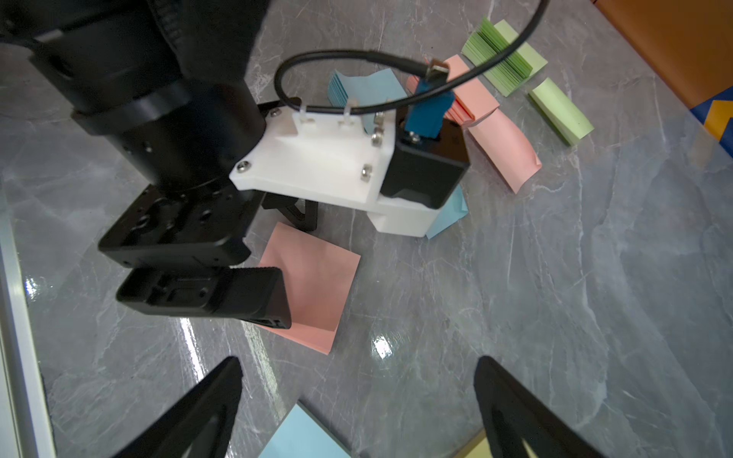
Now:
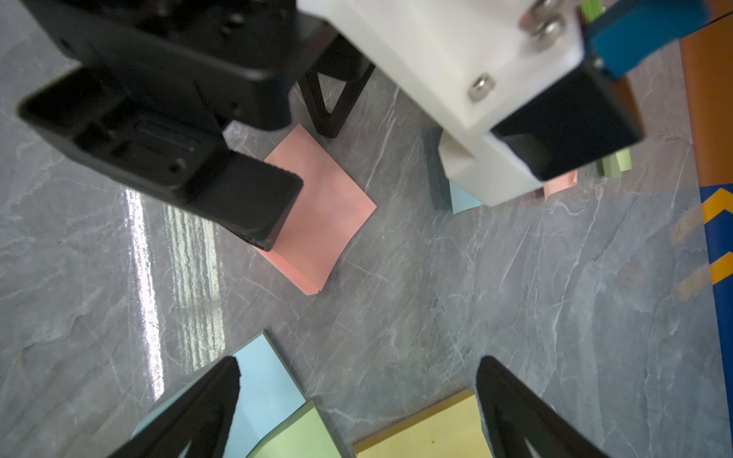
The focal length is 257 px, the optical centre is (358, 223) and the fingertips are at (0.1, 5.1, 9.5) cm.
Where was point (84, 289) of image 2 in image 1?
[154, 409]
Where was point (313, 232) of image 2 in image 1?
[321, 299]
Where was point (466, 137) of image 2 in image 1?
[368, 207]
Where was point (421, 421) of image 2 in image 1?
[473, 449]
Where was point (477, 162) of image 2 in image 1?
[388, 216]
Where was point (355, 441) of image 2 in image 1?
out of view
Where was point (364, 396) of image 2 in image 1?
[409, 438]
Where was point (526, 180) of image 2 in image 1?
[426, 213]
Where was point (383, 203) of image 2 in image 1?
[368, 252]
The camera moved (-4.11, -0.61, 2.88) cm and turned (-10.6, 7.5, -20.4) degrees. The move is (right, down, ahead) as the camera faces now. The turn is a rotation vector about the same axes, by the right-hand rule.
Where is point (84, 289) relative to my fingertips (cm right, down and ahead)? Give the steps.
Same point in image 1: (154, 409)
Lens distortion: small, but non-square pixels can throw off triangulation
Depth ≈ 14.3 cm
Right of the camera ≈ -15.3 cm
Down from the camera ≈ 3.5 cm
Offset = (right, down, depth) - fingertips = (-15.3, 3.5, 14.3) - (0.1, 5.1, 9.5) = (-15.4, -1.6, 4.8) cm
Between the fingers? no
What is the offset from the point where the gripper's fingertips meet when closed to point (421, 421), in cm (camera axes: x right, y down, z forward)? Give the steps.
Same point in image 1: (473, 449)
Lens distortion: small, but non-square pixels can throw off triangulation
Depth ≈ 19.1 cm
Right of the camera ≈ 4.7 cm
Down from the camera ≈ 13.8 cm
Offset = (right, down, depth) - fingertips = (4.7, 13.8, 19.1) - (0.1, 5.1, 9.5) = (4.6, 8.7, 9.6) cm
Between the fingers? no
